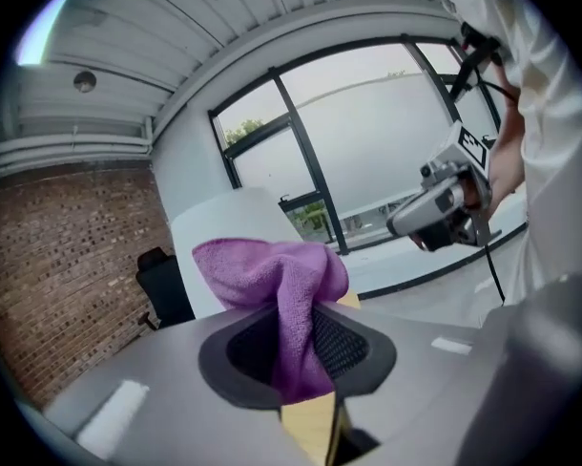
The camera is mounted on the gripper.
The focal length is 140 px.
The depth at the point at [341, 251] is 1.43 m.
The depth at the point at [338, 200] is 1.37 m.
The depth at the point at [373, 279] is 1.15 m.
The depth at the point at [322, 164] is 1.31 m.
